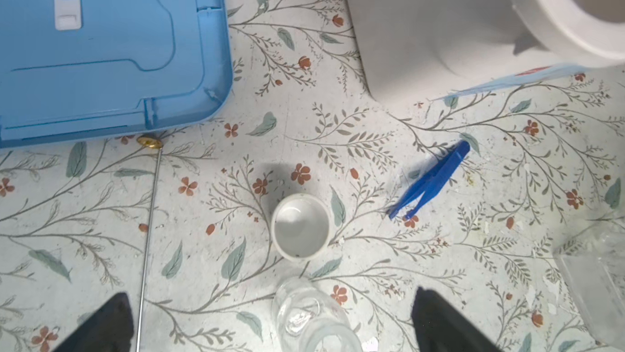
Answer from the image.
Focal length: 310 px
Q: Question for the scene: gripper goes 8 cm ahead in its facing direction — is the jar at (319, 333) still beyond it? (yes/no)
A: no
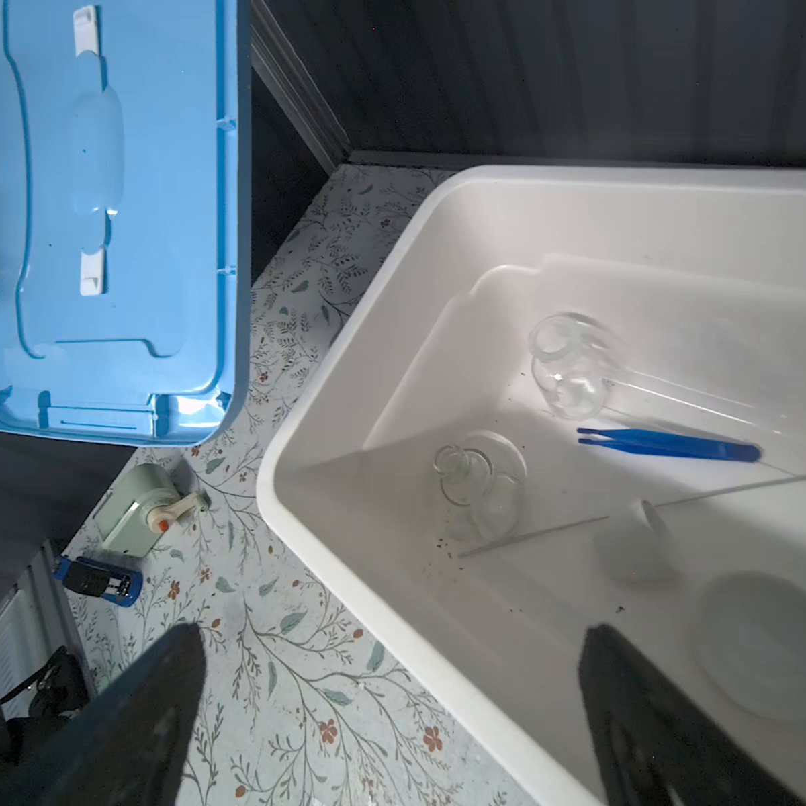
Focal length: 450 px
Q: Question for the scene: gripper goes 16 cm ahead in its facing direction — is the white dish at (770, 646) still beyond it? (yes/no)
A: no
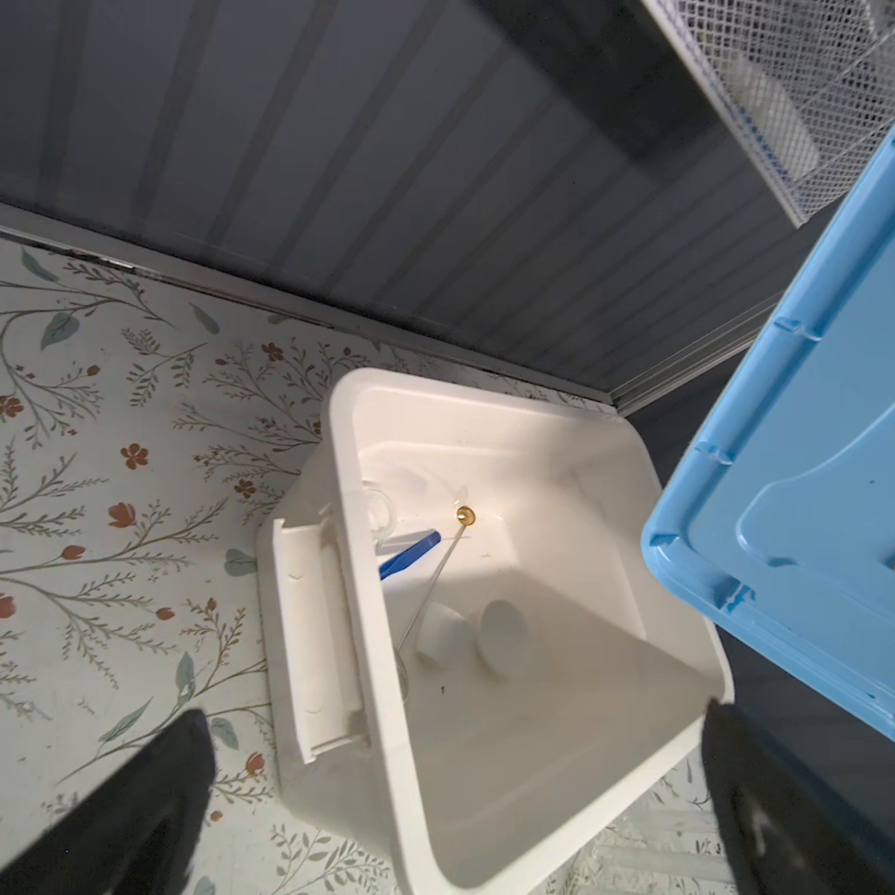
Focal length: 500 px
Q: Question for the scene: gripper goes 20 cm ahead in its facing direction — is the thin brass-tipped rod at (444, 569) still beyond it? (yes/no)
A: yes
